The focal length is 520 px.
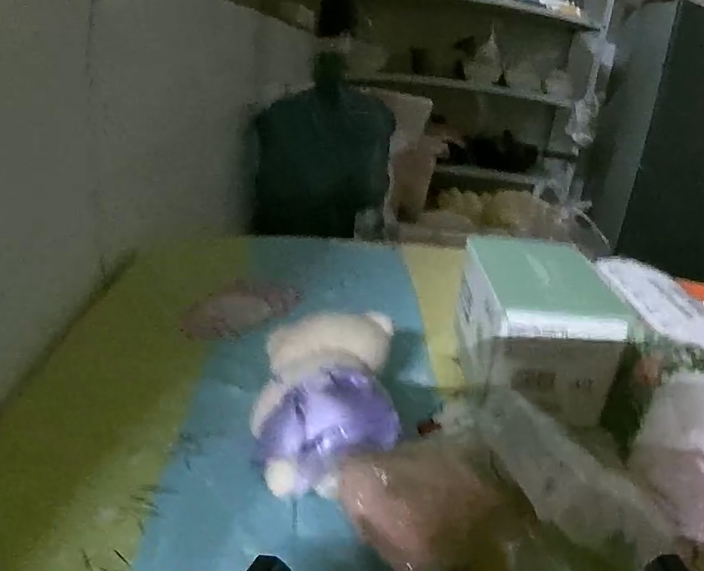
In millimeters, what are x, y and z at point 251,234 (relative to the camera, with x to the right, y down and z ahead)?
(-196, -105, 994)

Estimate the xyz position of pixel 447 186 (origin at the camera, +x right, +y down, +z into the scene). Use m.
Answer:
(0.352, -0.395, 1.974)

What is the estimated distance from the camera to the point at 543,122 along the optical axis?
2047 mm

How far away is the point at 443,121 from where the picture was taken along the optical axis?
2.062m

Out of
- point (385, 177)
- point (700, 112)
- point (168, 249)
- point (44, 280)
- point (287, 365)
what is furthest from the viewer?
point (700, 112)

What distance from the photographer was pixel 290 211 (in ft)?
3.196

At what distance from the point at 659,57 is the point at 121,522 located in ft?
6.679

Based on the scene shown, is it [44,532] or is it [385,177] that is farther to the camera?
[385,177]

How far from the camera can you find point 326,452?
18.2 cm

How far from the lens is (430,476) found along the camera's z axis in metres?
0.150

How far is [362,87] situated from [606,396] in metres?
1.893

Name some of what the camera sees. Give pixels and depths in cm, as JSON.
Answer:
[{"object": "purple dress", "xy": [325, 406], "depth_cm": 19.1}]

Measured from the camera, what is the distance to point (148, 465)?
8.13 inches

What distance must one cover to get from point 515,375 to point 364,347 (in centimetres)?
6.9

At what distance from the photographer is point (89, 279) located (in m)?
0.376

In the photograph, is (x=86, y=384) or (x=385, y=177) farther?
(x=385, y=177)

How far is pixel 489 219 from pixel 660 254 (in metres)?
1.056

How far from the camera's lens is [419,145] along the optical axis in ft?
4.431
